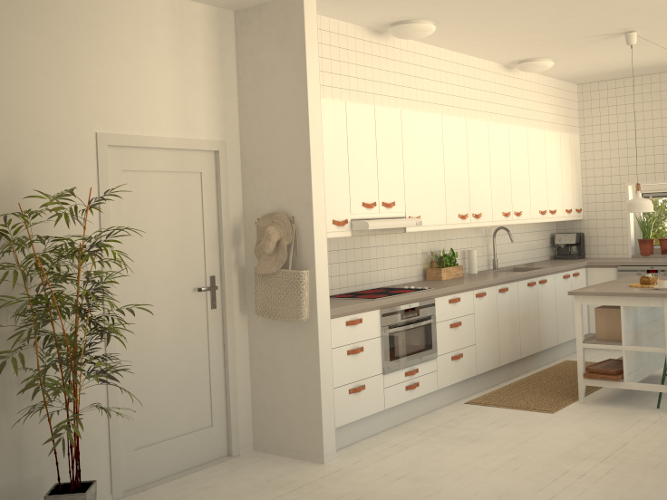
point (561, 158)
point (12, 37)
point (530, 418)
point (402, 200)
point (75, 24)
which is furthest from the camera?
point (561, 158)

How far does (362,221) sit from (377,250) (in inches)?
35.3

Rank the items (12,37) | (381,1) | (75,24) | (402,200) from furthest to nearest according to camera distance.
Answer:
(402,200) > (381,1) > (75,24) > (12,37)

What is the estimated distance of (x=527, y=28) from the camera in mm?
6042

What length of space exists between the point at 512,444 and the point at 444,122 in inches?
109

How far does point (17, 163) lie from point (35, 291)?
66cm

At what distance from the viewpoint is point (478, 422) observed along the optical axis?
575 centimetres

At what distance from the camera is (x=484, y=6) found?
5356mm

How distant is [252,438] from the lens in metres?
5.39

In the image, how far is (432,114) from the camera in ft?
21.4

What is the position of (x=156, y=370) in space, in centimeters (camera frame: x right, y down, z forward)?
(-104, 71, 484)

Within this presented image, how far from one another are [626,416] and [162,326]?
3.29m

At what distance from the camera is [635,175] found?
28.0ft

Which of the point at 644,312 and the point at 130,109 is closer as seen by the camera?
the point at 130,109

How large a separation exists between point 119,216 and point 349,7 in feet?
6.70

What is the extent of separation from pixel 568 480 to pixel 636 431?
1117 mm

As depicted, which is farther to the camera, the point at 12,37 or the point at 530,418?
the point at 530,418

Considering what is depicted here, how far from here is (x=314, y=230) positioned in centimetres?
495

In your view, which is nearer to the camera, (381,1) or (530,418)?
(381,1)

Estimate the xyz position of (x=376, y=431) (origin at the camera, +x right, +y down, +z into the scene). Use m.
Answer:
(0.30, 1.25, 5.60)

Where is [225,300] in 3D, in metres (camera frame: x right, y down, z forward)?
(-0.69, 0.32, 5.21)

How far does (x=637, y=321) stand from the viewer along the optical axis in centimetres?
613

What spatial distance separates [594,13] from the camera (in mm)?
5625
